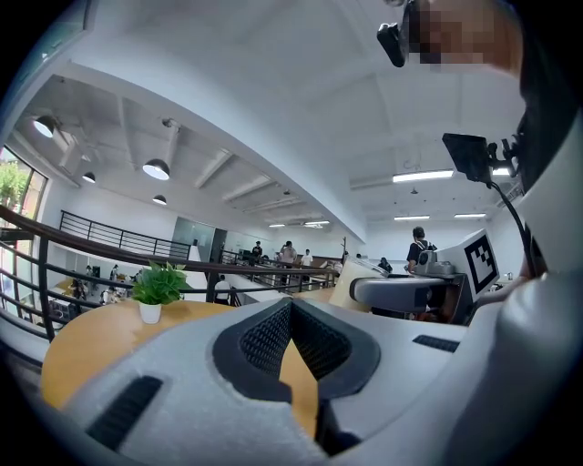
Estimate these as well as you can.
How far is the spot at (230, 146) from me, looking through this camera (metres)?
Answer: Roughly 1.232 m.
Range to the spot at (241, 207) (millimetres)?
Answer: Roughly 6816 mm.
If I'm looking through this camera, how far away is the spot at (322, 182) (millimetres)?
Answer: Roughly 2558 mm.
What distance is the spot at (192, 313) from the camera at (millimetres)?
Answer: Roughly 592 mm.
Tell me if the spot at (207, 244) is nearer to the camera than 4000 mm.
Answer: No.
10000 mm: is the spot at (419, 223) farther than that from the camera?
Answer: No.
